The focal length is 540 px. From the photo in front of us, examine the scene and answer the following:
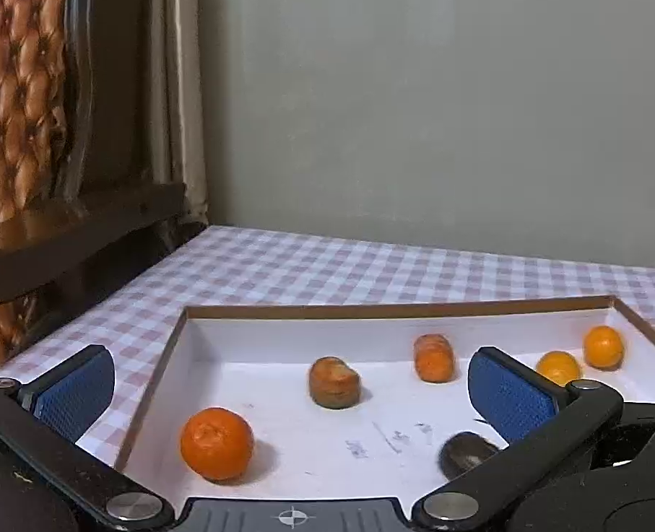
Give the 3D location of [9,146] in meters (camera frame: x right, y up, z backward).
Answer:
(-0.378, 0.137, -0.550)

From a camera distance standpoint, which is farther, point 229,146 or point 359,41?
point 229,146

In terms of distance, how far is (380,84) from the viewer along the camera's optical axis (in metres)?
0.62

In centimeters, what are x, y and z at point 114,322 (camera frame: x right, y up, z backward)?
(-18.3, -5.1, -44.0)

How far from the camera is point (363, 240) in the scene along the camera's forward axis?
694 millimetres

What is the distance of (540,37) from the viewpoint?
0.54m

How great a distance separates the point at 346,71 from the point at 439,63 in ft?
0.38

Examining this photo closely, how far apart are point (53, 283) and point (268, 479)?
38.7 centimetres

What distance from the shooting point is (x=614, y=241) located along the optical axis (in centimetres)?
58.7

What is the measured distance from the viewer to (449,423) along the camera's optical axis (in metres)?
0.32

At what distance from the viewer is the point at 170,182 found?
2.119ft

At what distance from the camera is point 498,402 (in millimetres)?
124

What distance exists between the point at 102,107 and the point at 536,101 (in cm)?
50.1

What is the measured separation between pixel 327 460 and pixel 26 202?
17.97 inches

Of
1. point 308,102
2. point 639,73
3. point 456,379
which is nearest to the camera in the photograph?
point 456,379

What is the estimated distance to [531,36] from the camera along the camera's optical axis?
542 millimetres

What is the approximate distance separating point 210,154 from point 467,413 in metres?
0.53

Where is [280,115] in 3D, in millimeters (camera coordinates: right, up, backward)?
(-59, 192, -673)

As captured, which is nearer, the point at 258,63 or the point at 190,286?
the point at 190,286

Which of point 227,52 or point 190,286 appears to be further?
point 227,52

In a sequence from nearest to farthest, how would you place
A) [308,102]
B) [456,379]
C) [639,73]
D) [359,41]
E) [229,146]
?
[456,379] < [639,73] < [359,41] < [308,102] < [229,146]

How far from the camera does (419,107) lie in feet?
2.02

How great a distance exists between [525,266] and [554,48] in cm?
24.8
